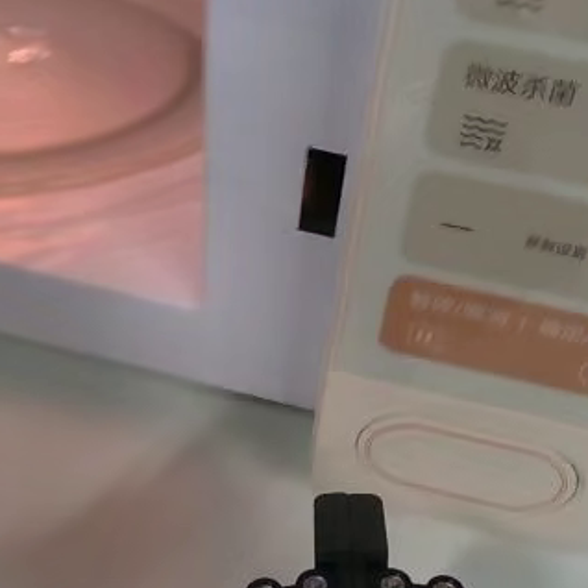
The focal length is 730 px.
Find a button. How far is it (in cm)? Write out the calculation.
Location: (474, 463)
Endpoints: (358, 438), (569, 494)
Apparent size = √((569 − 358)² + (494 − 438)²) = 218 px
Real size ≈ 5.6 cm
Depth = focal length × real size / apparent size = 730 × 5.6 / 218 = 18.8 cm
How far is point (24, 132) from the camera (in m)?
0.270
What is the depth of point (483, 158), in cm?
13.5
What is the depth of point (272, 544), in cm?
21.0
